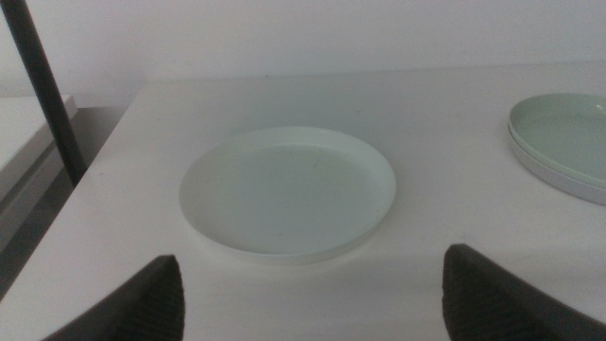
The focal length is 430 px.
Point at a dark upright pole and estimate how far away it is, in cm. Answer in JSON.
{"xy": [43, 90], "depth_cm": 37.8}
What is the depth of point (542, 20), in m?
0.60
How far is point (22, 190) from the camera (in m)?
0.48
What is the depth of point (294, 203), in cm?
37.6
